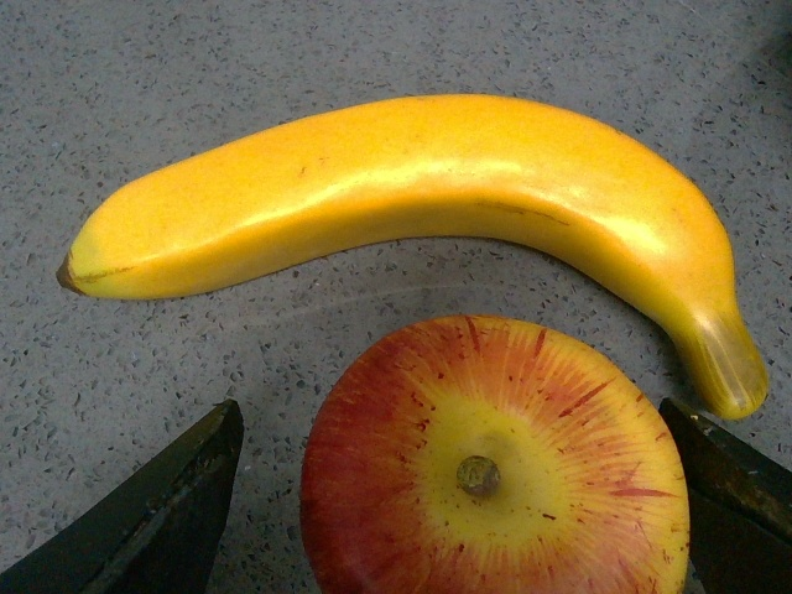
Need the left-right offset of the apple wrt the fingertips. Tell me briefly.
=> Maybe 5 millimetres to the right.
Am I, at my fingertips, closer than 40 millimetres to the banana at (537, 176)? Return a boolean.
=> false
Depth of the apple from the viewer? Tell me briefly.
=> 78 millimetres or so.
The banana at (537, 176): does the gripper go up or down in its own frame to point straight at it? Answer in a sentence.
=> You'd move up.
